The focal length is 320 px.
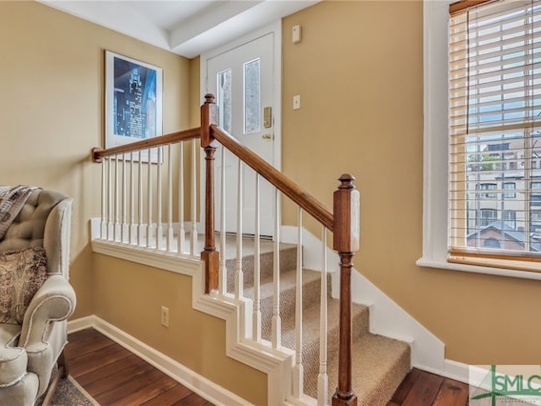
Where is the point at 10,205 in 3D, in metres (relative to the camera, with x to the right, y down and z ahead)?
(-1.41, 0.01, 1.68)

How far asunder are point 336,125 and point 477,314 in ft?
4.79

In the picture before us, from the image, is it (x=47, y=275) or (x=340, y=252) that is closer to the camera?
(x=340, y=252)

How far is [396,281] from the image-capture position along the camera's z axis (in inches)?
81.2

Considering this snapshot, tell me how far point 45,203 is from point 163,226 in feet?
4.40

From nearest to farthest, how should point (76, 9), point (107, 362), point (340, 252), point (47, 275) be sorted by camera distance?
point (340, 252) → point (47, 275) → point (107, 362) → point (76, 9)

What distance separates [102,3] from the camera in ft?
8.38

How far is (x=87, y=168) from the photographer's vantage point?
8.43 ft

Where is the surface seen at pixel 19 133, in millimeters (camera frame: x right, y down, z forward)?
(-1780, -489, 2208)

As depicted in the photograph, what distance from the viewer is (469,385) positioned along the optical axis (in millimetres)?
1760

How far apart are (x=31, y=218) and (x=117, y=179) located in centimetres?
92

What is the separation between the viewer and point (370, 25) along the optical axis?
2.18 meters

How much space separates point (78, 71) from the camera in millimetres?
2490

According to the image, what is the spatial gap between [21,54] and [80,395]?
227 centimetres

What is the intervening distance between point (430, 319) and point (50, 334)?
201 centimetres

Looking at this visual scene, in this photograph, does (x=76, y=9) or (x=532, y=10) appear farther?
(x=76, y=9)

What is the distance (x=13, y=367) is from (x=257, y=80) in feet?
8.28

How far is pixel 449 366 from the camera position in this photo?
1.85 m

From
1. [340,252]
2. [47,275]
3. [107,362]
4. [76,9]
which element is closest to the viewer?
[340,252]

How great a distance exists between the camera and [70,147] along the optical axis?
2.47 metres

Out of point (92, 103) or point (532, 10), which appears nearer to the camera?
point (532, 10)

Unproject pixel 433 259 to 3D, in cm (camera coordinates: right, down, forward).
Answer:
(97, 34, 192)

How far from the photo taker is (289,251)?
2341 mm
